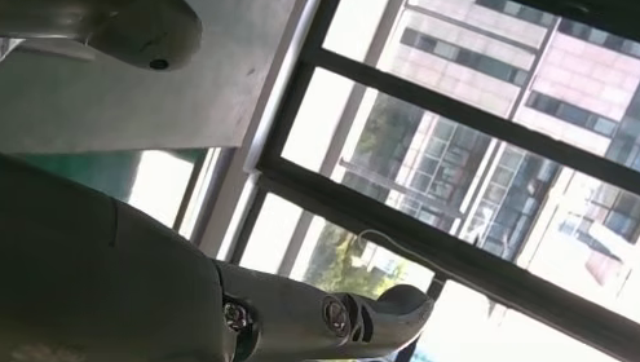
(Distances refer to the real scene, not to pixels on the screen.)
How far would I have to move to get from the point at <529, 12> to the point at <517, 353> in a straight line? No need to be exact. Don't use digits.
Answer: one hundred forty centimetres
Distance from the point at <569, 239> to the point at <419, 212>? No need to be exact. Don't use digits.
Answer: sixty centimetres
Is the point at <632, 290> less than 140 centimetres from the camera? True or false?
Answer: false
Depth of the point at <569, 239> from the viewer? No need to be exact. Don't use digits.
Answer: two hundred thirty centimetres
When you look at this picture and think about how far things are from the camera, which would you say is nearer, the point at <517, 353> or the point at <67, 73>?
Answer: the point at <67, 73>
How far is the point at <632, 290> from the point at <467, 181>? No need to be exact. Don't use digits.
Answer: seventy-four centimetres
